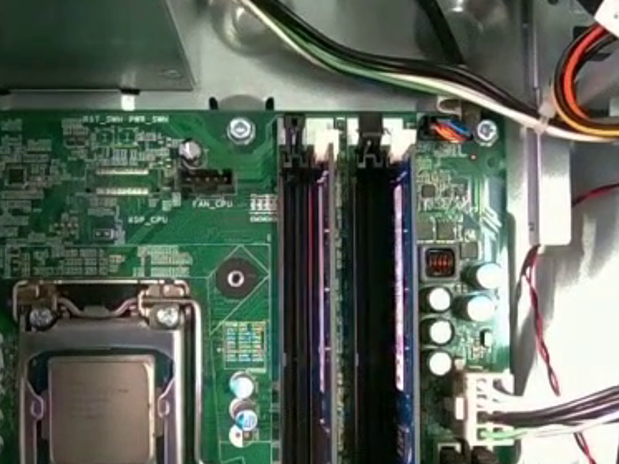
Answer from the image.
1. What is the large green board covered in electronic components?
A computer motherboard
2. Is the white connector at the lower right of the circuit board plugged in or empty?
Plugged in
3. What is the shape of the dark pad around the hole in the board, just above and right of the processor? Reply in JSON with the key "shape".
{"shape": "round"}
4. dist the processor socket at pixel (97,410) to pixel (73,214)? Give it in inches. Leave out the unit.
2.2
5. The processor socket at pixel (97,410) is how far from the camera? Give it in inches. Leave out the unit.
7.1
